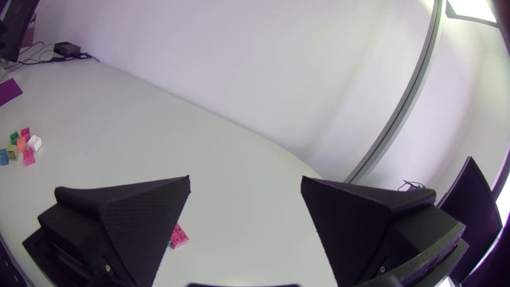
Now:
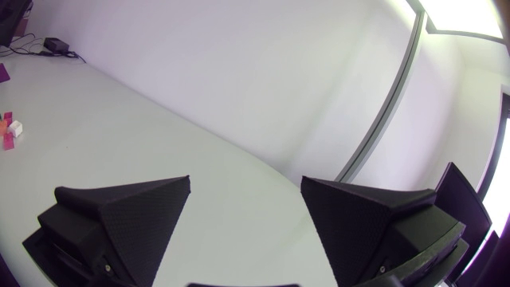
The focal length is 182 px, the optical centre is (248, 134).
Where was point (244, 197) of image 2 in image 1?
[263, 189]
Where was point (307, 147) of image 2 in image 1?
[328, 134]
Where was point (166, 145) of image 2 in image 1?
[186, 140]
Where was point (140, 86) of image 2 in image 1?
[157, 80]
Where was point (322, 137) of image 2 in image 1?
[343, 124]
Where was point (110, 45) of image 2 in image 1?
[123, 43]
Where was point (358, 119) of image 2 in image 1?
[379, 107]
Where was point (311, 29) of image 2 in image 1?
[328, 14]
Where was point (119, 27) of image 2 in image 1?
[129, 24]
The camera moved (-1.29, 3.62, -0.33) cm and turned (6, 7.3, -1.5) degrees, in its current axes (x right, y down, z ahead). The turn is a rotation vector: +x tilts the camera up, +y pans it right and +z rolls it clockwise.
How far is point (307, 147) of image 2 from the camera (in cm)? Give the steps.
In image 1: (328, 134)
Lens distortion: too large to triangulate
Depth by eye ≈ 87.1 cm
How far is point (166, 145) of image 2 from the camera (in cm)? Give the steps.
In image 1: (186, 140)
Lens distortion: too large to triangulate
Depth by eye ≈ 52.5 cm
